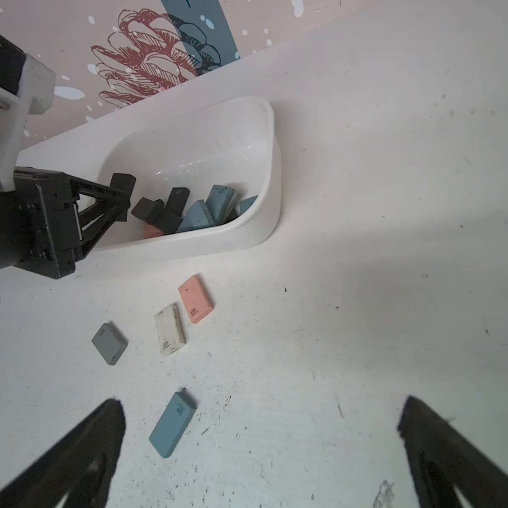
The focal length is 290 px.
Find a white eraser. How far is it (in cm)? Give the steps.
Pixel: (169, 329)
Opposite edges: (164, 308), (174, 351)
Size in the image = sqrt((174 - 164)^2 + (351 - 308)^2) = 44 px
True size ≈ 4.7 cm
Depth = focal length * true size / size in the image = 290 * 4.7 / 44 = 31.0 cm
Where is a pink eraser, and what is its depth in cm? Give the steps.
Pixel: (192, 291)
Opposite edges: (186, 281), (203, 317)
Size in the image = sqrt((203 - 186)^2 + (317 - 281)^2) = 40 px
True size ≈ 4.5 cm
Depth = focal length * true size / size in the image = 290 * 4.5 / 40 = 32.6 cm
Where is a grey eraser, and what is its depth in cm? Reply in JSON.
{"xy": [110, 343], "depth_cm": 32.8}
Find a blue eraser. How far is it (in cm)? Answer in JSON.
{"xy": [175, 418], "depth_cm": 26.1}
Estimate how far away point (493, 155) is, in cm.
25.4
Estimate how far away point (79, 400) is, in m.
0.32
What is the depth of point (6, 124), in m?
0.20
